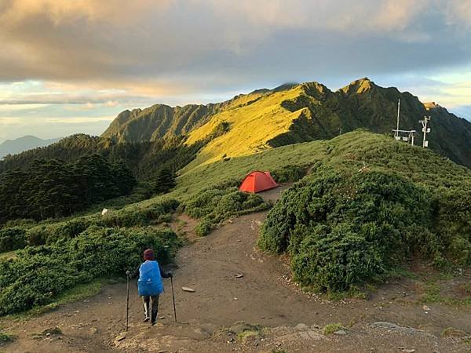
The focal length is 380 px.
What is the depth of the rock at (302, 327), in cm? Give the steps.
Edges: (294, 327), (308, 327)
True size: about 33.1 cm
Apparent size = 308 - 294 = 14 px
Distance from the camera = focal length * true size / apparent size = 380 * 33.1 / 14 = 898.4 cm
